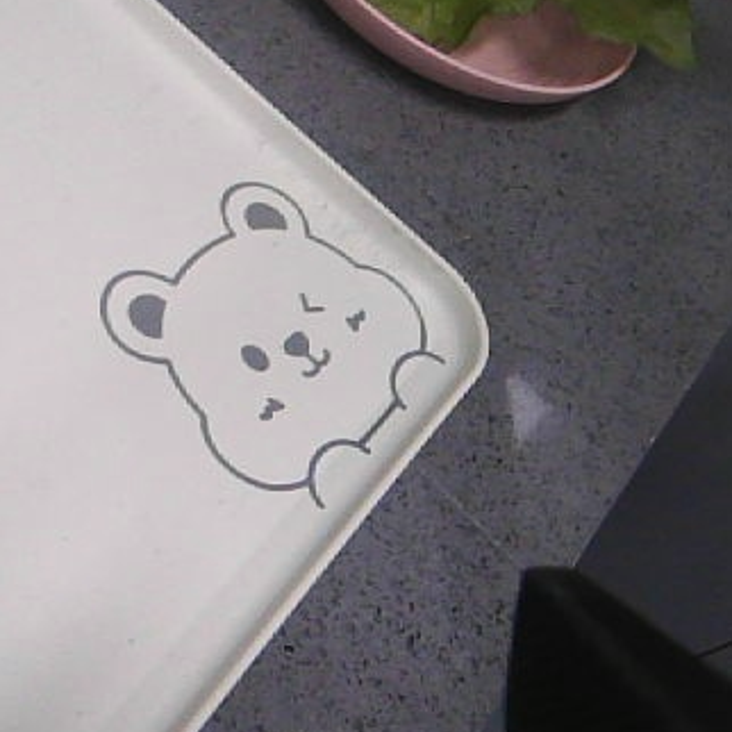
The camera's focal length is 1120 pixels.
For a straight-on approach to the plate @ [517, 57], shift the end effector 14.7 cm right and 1.6 cm up.
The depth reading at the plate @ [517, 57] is 51.0 cm.
